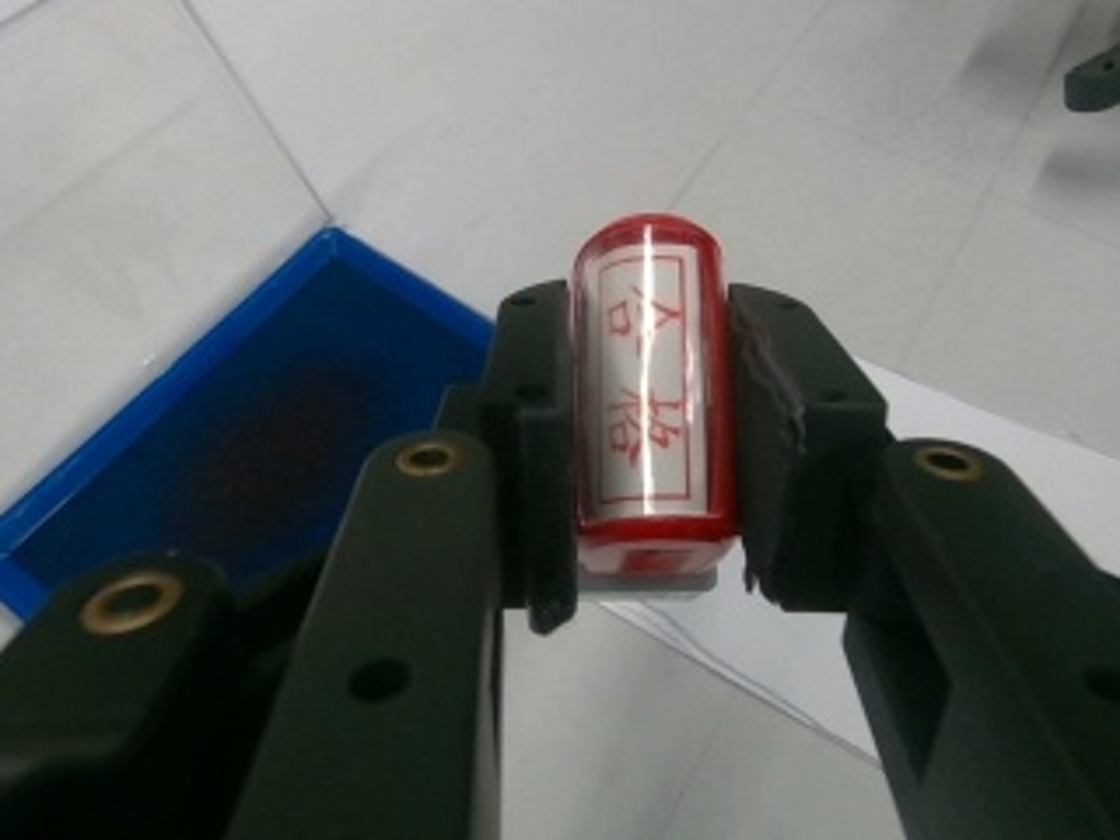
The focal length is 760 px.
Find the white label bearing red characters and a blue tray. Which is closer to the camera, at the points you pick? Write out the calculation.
White label bearing red characters: pixel (649, 393), depth ≈ 10.0 cm
Blue tray: pixel (229, 428), depth ≈ 20.5 cm
Depths: 10.0 < 20.5
Closer: white label bearing red characters
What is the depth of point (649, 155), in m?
0.275
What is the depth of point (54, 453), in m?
0.216
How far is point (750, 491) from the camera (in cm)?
9.7
